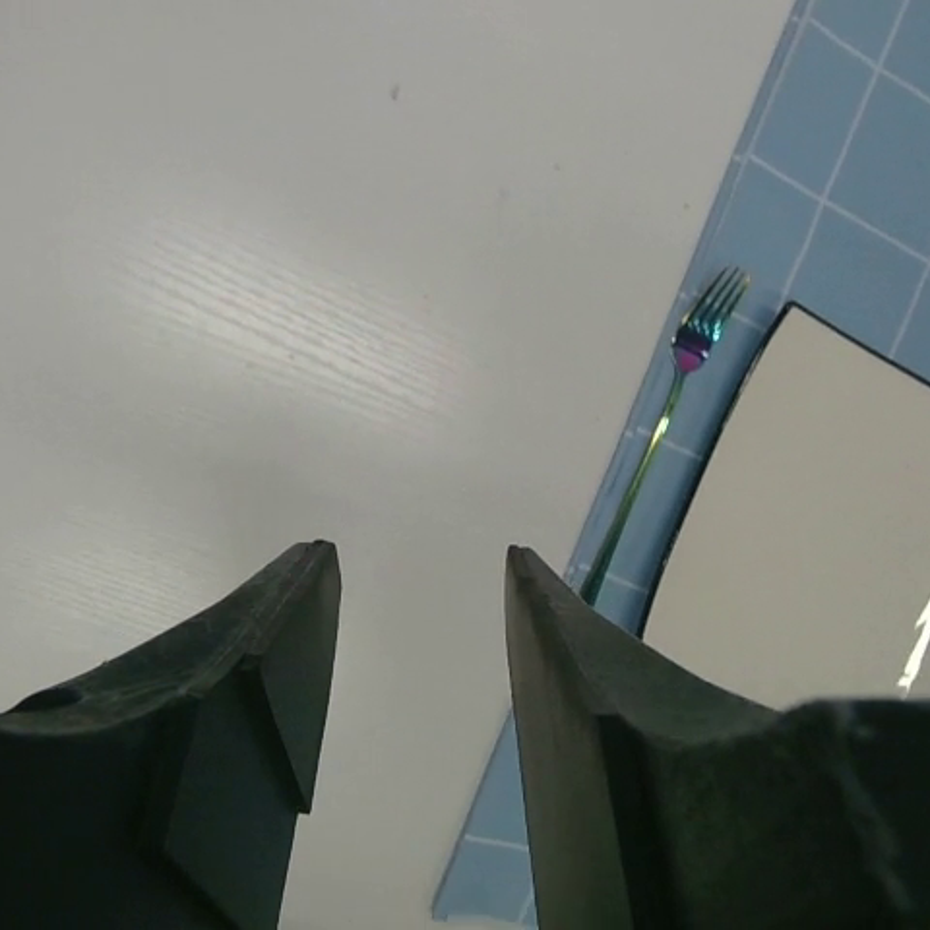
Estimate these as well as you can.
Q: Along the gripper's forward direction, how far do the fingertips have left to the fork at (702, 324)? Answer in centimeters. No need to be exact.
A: 25 centimeters
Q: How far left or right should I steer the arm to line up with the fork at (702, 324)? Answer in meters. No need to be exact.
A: 0.15 meters right
